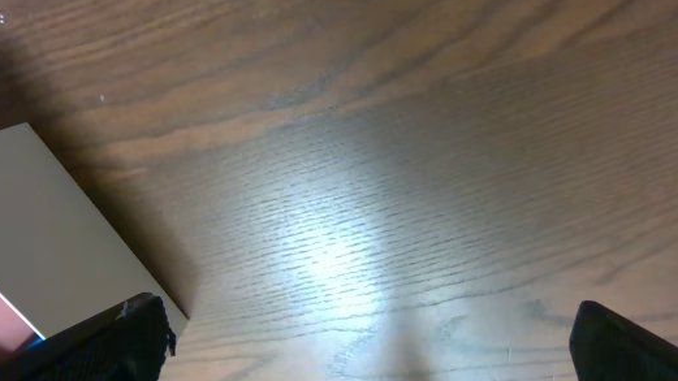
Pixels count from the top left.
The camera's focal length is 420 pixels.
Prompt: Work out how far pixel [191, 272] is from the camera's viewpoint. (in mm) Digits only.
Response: 337

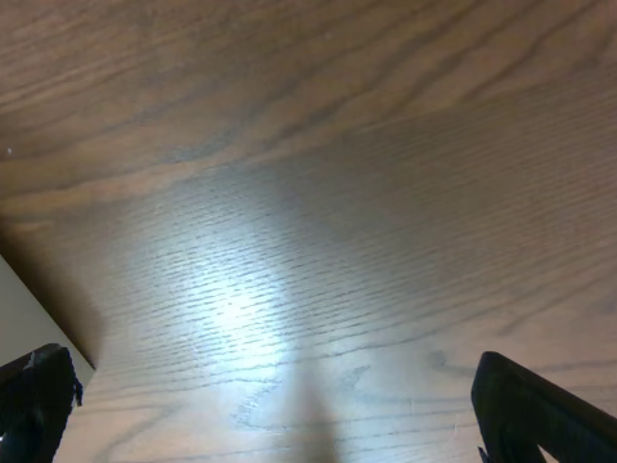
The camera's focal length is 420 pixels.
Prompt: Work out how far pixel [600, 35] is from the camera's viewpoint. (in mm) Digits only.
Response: 255

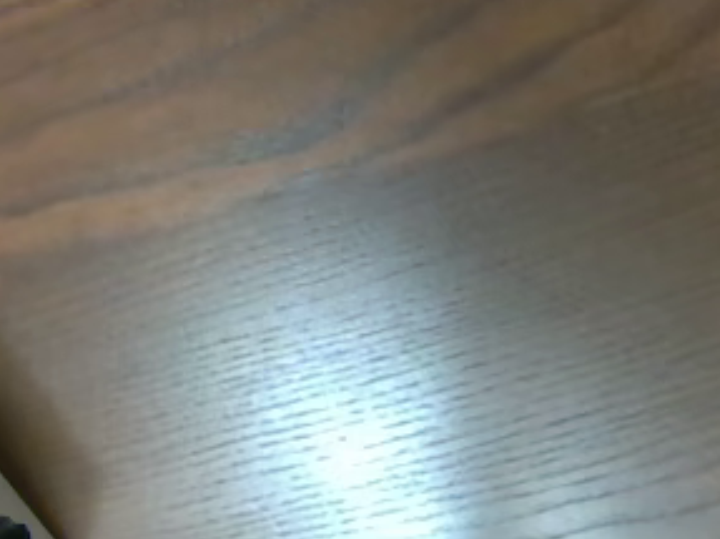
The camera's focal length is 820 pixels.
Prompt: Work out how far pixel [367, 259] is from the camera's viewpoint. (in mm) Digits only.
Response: 288

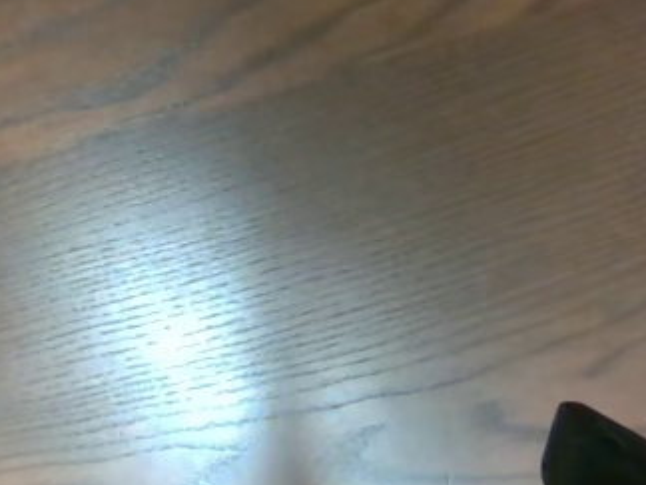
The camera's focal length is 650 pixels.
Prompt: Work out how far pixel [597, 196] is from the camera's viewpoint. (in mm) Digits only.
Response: 302

